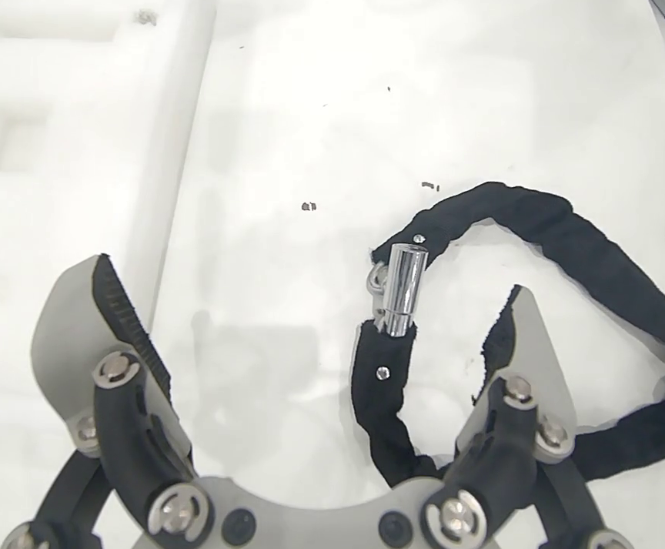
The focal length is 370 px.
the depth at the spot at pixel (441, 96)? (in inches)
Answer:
About 10.2 inches
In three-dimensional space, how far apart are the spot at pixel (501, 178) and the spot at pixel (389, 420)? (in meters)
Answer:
About 0.172 meters
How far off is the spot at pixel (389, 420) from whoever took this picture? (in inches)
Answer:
About 7.5 inches
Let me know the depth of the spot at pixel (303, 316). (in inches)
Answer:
About 8.7 inches
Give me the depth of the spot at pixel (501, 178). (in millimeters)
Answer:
About 247 millimeters
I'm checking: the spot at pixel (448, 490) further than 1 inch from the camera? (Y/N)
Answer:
Y
